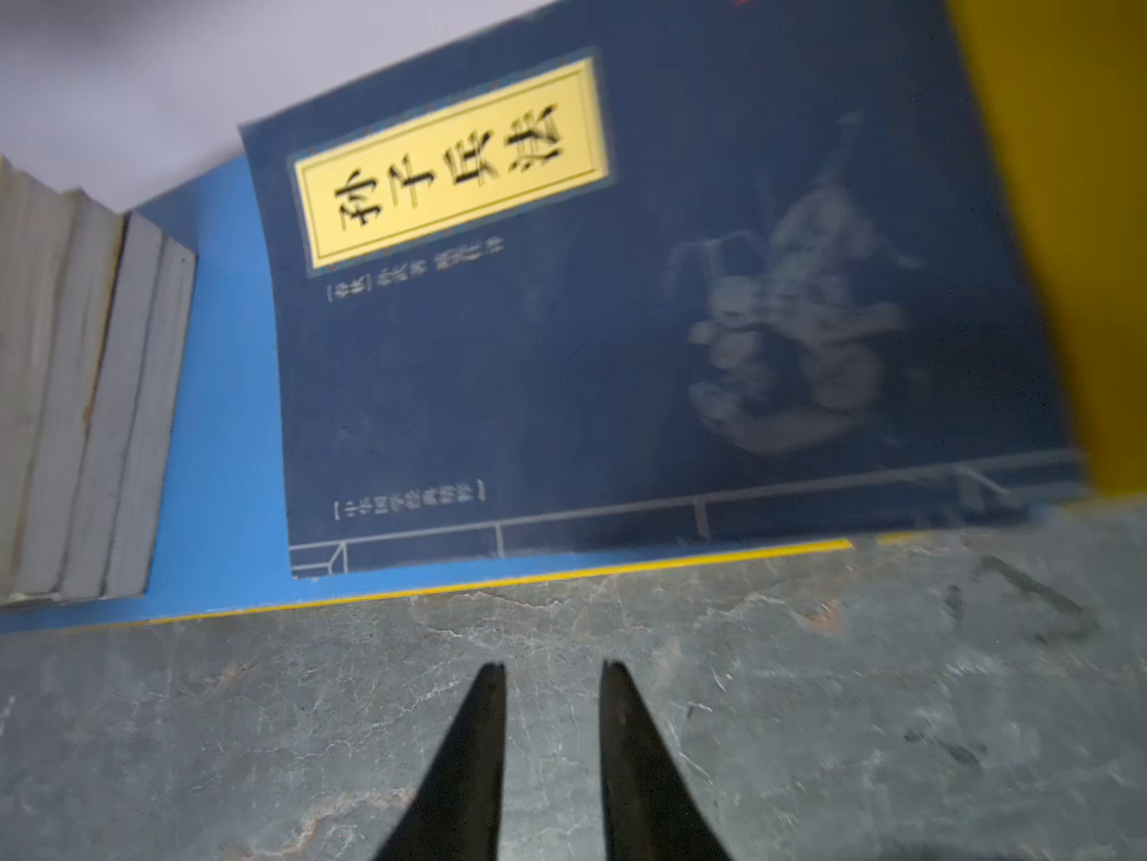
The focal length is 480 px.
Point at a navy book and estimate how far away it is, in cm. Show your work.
Position in the image: (660, 306)
Edges: (276, 309), (1013, 238)
Apparent span = sqrt((1013 - 276)^2 + (309 - 238)^2) = 740 px
Actual span: about 18.2 cm
Depth = focal length * actual span / apparent span = 480 * 18.2 / 740 = 11.8 cm
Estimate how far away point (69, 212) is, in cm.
18.1
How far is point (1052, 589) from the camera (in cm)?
20.5
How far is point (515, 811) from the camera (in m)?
0.254
